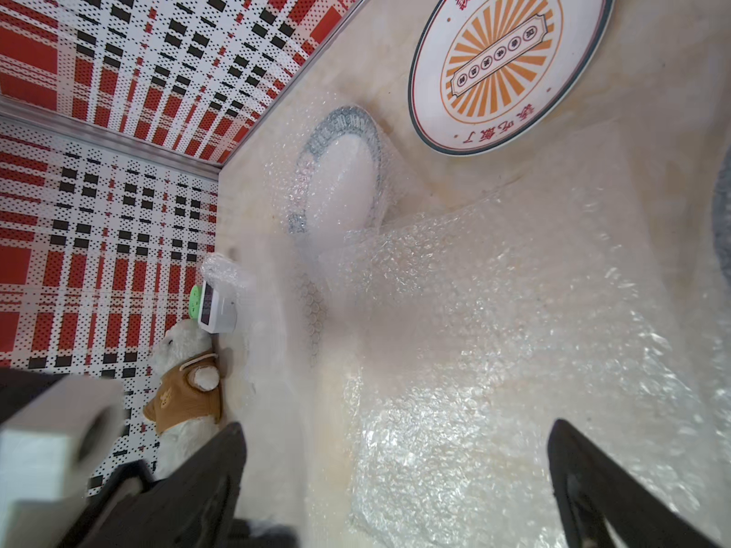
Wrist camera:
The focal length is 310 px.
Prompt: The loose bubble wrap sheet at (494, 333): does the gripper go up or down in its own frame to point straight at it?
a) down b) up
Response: a

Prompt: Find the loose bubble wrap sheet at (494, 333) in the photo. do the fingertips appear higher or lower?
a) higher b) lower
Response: b

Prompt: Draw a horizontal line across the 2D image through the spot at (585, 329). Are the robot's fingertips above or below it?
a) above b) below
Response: b

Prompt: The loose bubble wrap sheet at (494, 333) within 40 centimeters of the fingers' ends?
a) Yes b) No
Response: a

